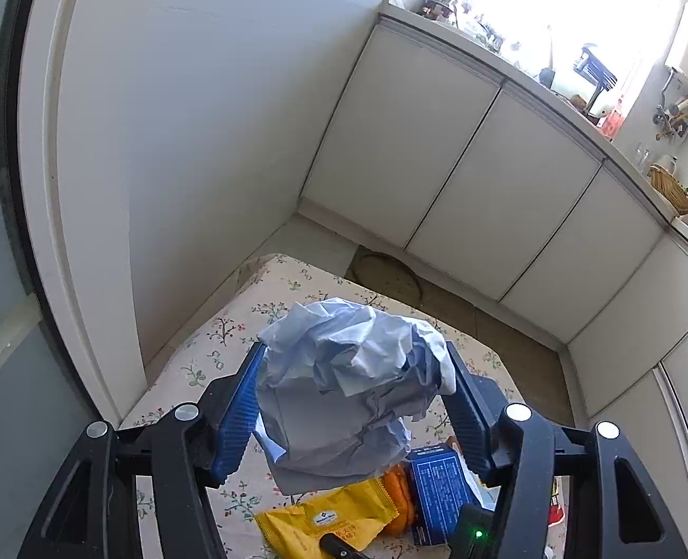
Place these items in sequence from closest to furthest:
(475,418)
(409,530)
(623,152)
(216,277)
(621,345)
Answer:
(475,418)
(409,530)
(216,277)
(621,345)
(623,152)

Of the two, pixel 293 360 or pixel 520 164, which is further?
pixel 520 164

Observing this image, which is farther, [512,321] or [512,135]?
[512,321]

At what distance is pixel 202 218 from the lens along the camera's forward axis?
51.5 centimetres

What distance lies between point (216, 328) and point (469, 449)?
357 millimetres

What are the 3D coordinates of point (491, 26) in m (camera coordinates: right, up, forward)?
(0.639, 1.110, 1.001)

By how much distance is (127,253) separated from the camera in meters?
0.20

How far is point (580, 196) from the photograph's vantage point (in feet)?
2.59

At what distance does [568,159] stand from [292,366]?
1009mm

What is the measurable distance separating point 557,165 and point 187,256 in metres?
0.98

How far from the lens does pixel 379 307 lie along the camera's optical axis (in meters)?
0.51

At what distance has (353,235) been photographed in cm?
112.2

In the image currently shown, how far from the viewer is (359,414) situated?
0.332 feet

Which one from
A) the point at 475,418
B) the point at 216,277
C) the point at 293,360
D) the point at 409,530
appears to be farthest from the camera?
the point at 216,277

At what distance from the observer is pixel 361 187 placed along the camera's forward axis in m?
0.99

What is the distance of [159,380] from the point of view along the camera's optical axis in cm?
30.2

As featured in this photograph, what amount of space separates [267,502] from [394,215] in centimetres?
89.9

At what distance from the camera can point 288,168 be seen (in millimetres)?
812

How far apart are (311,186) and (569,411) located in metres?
1.23

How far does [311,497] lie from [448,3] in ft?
5.35

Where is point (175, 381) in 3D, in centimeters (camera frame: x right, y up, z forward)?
(-18.1, -11.0, 30.6)

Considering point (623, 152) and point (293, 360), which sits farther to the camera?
point (623, 152)

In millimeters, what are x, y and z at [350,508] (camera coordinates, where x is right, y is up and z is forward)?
(5, -222, 260)
